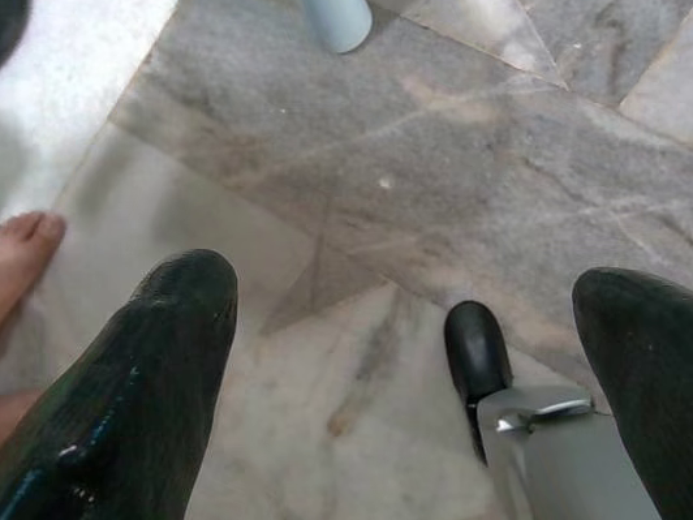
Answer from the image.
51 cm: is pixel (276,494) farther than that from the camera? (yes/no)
yes
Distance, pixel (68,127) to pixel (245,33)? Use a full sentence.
The 3D distance between pixel (68,127) and pixel (245,33) comes to 29.0 cm.
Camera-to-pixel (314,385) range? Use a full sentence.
Relative to the camera, pixel (314,385) sits at a depth of 67.1 cm.
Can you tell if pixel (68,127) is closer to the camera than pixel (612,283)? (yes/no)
no
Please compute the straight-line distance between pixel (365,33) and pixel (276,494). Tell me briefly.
Straight-line distance, pixel (365,33) to pixel (276,494): 59.7 cm.
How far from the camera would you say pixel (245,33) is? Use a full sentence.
The estimated depth of pixel (245,33) from the camera is 71.5 cm.
